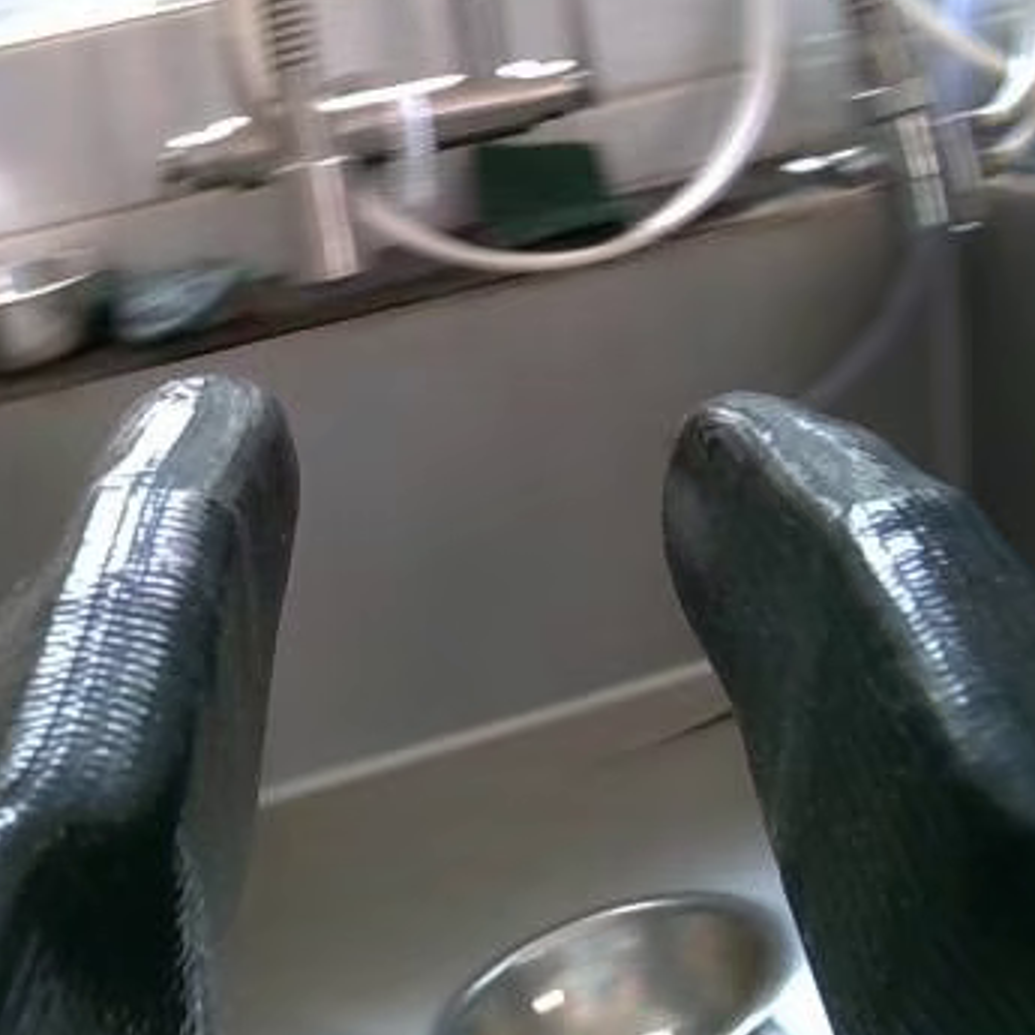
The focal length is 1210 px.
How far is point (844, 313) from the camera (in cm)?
56.5
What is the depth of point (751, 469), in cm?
8.8
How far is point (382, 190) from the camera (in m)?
0.497
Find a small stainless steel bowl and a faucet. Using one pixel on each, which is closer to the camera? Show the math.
Small stainless steel bowl: at (646, 994), depth ≈ 44.7 cm
Faucet: at (298, 139), depth ≈ 32.7 cm
Depths: 32.7 < 44.7
Closer: faucet
